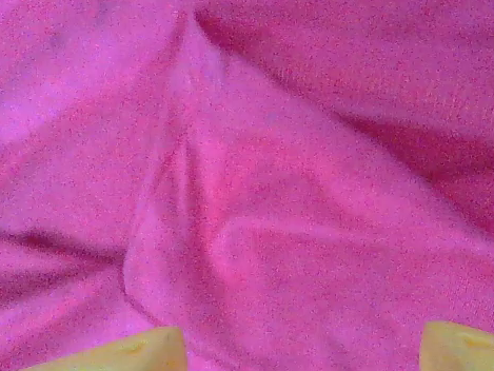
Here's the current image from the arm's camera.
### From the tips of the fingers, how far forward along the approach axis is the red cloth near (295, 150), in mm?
72 millimetres

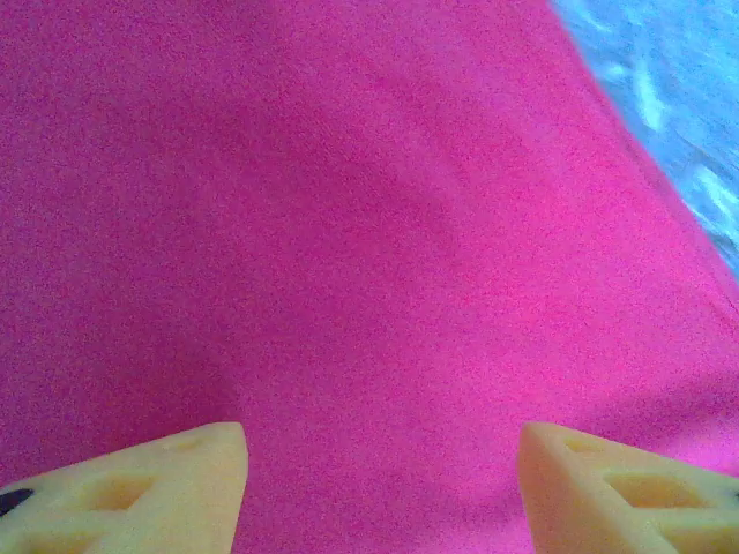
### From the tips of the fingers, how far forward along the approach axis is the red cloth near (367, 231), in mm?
45 millimetres

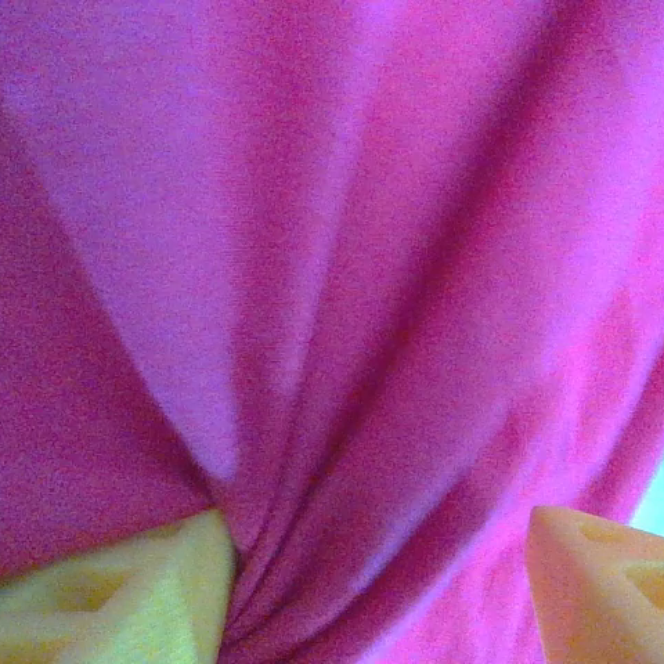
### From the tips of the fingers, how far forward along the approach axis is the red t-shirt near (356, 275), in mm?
17 millimetres

